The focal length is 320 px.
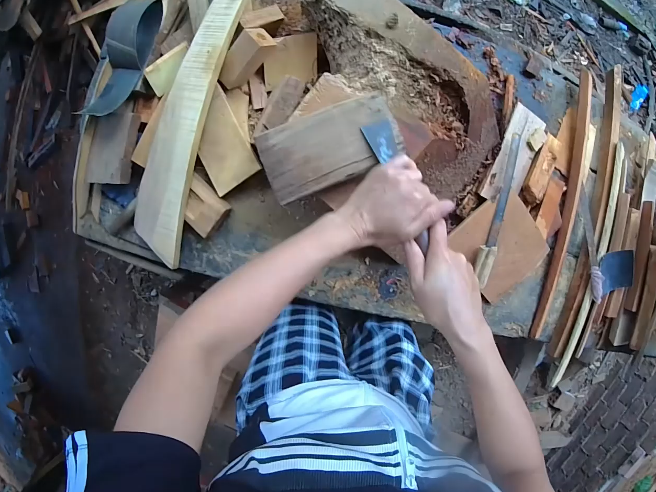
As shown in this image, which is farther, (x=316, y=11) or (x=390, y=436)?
(x=316, y=11)

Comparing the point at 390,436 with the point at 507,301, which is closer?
the point at 390,436

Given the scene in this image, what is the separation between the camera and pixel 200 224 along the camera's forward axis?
561 millimetres

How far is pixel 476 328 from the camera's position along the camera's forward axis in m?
0.304

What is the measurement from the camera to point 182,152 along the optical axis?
1.670ft

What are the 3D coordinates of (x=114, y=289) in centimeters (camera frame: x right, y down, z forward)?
(-101.4, 18.9, 126.0)

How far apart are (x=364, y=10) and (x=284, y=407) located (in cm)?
58.4

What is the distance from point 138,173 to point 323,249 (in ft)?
1.658

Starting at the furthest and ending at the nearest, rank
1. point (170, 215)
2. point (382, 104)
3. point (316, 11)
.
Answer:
point (170, 215)
point (316, 11)
point (382, 104)

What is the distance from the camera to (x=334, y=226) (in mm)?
349

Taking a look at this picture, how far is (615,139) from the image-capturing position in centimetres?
51.4

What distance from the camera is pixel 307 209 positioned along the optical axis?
2.011 feet

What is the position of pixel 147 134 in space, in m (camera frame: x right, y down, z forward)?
(-0.343, -0.207, 0.510)

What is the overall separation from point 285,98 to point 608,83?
81.2 cm

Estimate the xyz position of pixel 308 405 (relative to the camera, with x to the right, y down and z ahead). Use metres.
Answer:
(-0.029, 0.202, 0.374)

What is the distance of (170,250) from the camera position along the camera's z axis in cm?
56.1

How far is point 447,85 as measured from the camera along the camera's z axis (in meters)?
0.430

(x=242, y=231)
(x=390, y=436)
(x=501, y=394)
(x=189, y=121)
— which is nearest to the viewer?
(x=390, y=436)

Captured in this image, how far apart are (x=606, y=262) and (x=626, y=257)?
0.068 m

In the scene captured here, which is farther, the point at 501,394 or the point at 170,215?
the point at 170,215

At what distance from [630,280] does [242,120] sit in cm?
95.2

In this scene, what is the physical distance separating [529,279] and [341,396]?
516 millimetres

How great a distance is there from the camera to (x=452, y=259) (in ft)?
1.097
